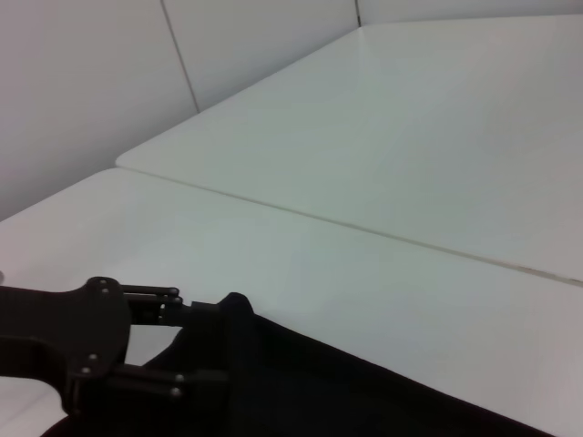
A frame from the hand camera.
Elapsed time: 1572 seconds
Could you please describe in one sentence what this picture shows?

A black gripper and a dark shape appear at the bottom of the view, in front of plain white surfaces with a seam between them and pale panels behind.

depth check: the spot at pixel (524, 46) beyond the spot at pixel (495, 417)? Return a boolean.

True

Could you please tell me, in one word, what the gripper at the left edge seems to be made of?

Plastic.

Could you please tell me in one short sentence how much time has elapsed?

The elapsed time is 1572 seconds.

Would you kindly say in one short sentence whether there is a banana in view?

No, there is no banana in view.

